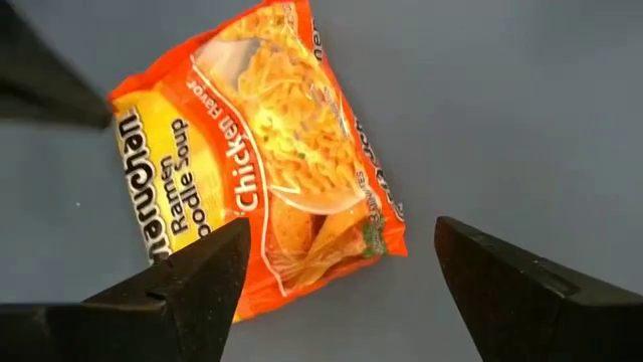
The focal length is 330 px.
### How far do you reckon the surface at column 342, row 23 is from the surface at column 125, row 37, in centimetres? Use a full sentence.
Going straight from the surface at column 342, row 23 to the surface at column 125, row 37 covers 13.9 centimetres.

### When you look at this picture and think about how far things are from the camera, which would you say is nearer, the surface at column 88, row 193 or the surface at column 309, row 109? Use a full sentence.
From the camera's viewpoint, the closer of the surface at column 88, row 193 and the surface at column 309, row 109 is the surface at column 309, row 109.

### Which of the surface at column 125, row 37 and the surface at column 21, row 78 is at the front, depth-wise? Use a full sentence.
The nearer to the camera, of the surface at column 125, row 37 and the surface at column 21, row 78, is the surface at column 21, row 78.

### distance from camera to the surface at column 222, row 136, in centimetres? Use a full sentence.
By my estimate, the surface at column 222, row 136 is 14.2 centimetres from the camera.

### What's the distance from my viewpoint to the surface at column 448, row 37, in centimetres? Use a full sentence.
The surface at column 448, row 37 has a depth from the camera of 16.0 centimetres.

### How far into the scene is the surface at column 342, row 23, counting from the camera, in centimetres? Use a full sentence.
Along the camera's viewing axis, the surface at column 342, row 23 is 17.4 centimetres out.

